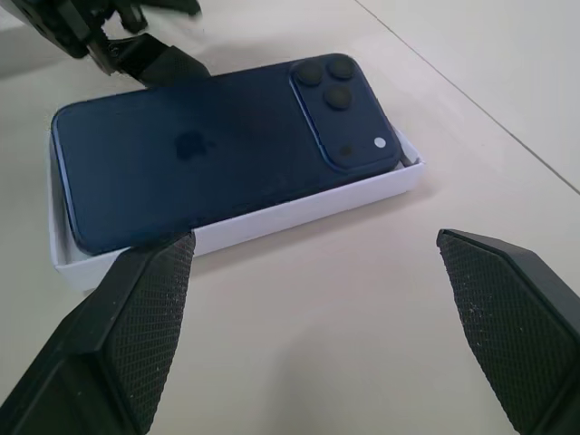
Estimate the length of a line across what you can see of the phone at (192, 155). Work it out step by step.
True size ≈ 16.3 cm
Endpoints: (62, 184), (384, 114)
Size in the image = √((384 − 62)² + (184 − 114)²) = 330 px
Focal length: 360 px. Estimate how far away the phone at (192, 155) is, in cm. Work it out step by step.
Depth = focal length × true size ÷ size in the image = 360 × 16.3 ÷ 330 = 17.8 cm
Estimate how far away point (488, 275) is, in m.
0.078
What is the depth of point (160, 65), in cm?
20.9
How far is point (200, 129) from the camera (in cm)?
18.0
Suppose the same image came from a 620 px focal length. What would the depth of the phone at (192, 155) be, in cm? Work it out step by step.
Depth = focal length × true size ÷ size in the image = 620 × 16.3 ÷ 330 = 30.6 cm
